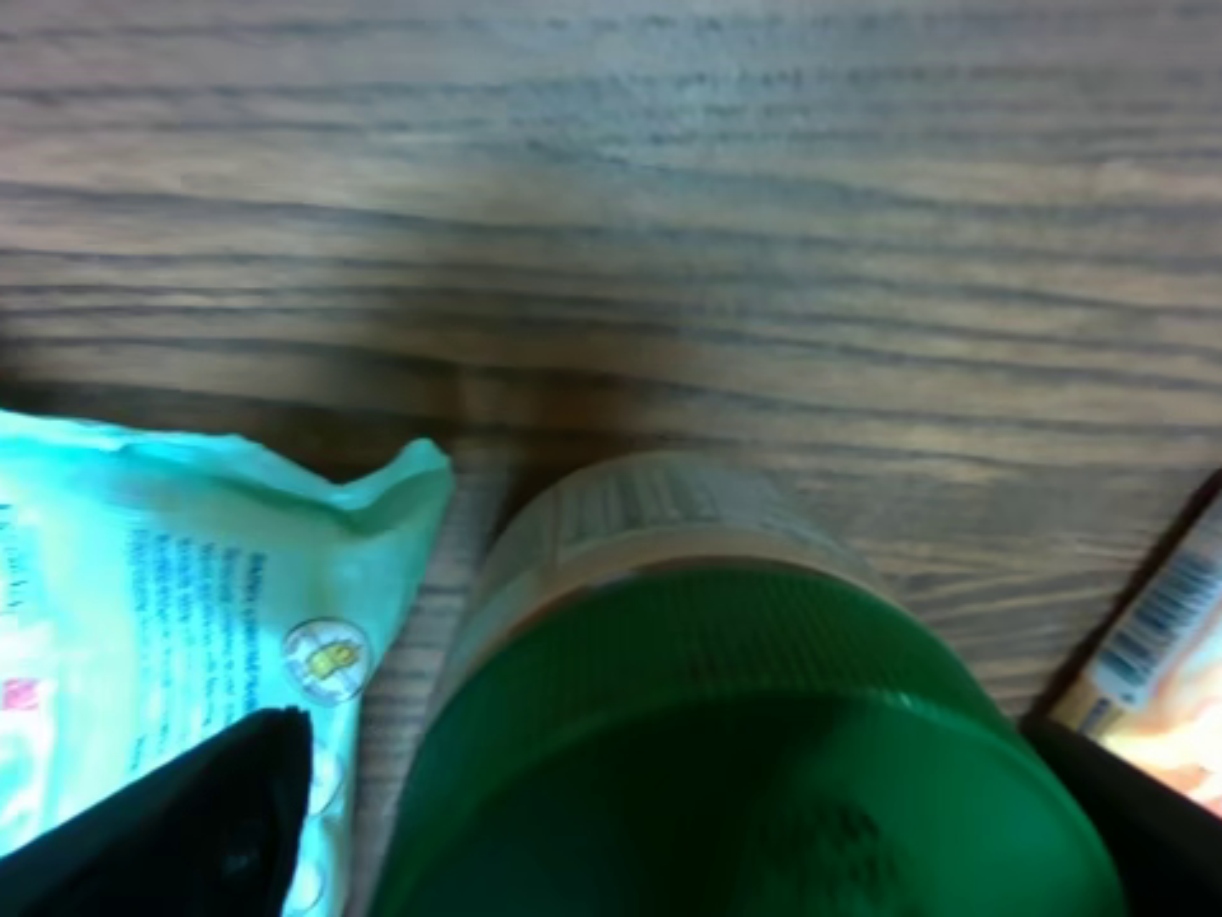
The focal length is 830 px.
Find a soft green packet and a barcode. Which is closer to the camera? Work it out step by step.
Soft green packet: at (141, 584), depth ~ 11.1 cm
Barcode: at (1182, 594), depth ~ 14.1 cm
Depths: 11.1 < 14.1
Answer: soft green packet
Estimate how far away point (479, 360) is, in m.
0.135
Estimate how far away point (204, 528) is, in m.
0.110
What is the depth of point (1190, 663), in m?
0.135
